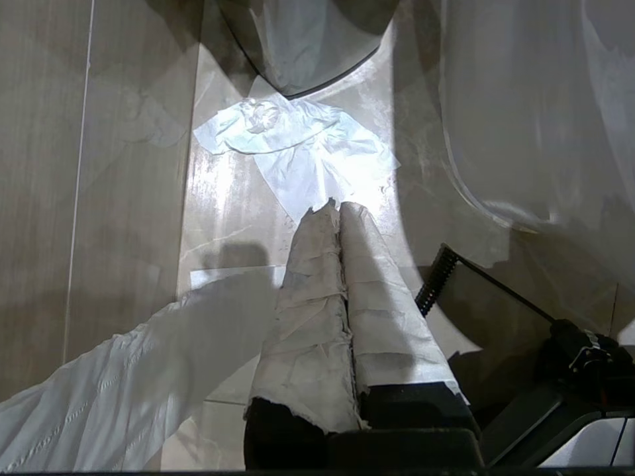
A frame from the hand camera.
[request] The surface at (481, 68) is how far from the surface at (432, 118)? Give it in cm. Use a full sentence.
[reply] Between the surface at (432, 118) and the surface at (481, 68), the distance is 11.1 cm.
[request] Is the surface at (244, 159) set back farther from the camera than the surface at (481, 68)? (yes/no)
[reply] Yes
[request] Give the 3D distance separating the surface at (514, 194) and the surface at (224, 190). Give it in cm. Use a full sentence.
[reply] A string stretched from the surface at (514, 194) to the surface at (224, 190) would measure 36.8 cm.
